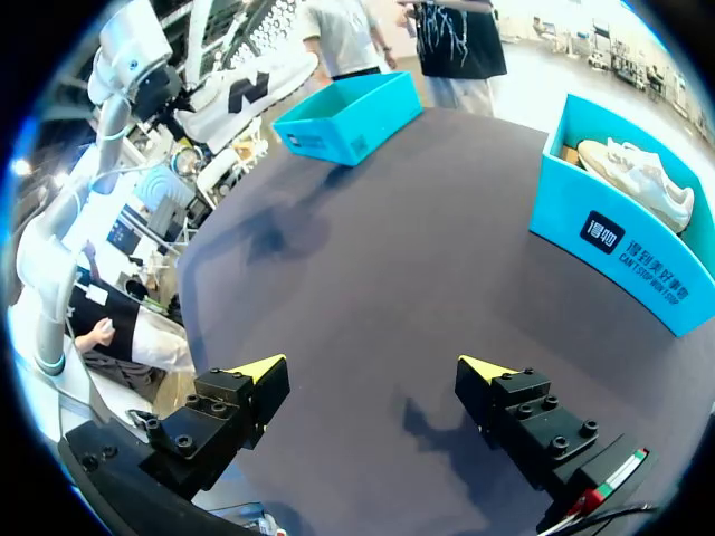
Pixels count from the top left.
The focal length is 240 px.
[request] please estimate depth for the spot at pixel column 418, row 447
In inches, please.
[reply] Measured from the camera, the spot at pixel column 418, row 447 is 8.9 in away.
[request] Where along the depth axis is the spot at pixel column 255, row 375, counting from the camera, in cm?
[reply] Relative to the camera, the spot at pixel column 255, row 375 sits at a depth of 8.6 cm.
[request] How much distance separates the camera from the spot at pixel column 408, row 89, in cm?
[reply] The range from the camera to the spot at pixel column 408, row 89 is 49.0 cm.
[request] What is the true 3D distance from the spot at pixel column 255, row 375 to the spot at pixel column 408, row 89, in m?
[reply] The actual distance between the spot at pixel column 255, row 375 and the spot at pixel column 408, row 89 is close to 0.695 m.
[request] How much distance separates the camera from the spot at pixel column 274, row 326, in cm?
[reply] In camera coordinates, the spot at pixel column 274, row 326 has a depth of 38.9 cm.
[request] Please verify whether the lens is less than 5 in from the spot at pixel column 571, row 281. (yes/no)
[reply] No.
